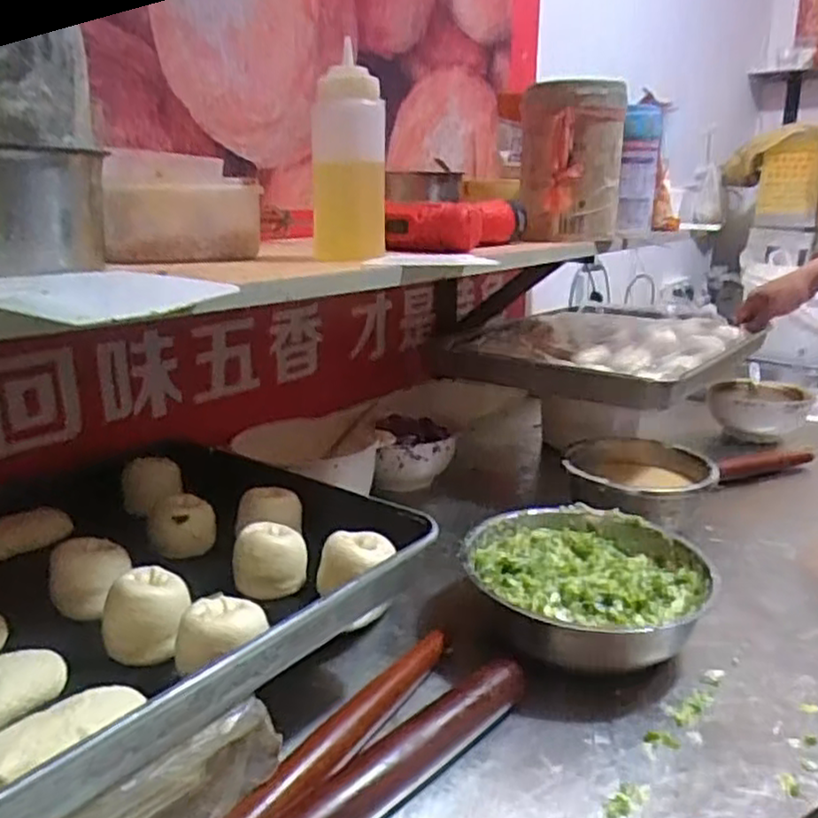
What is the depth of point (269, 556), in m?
0.554
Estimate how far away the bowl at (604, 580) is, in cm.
70.2
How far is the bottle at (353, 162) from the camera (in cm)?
66.3
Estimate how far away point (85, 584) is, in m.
0.519
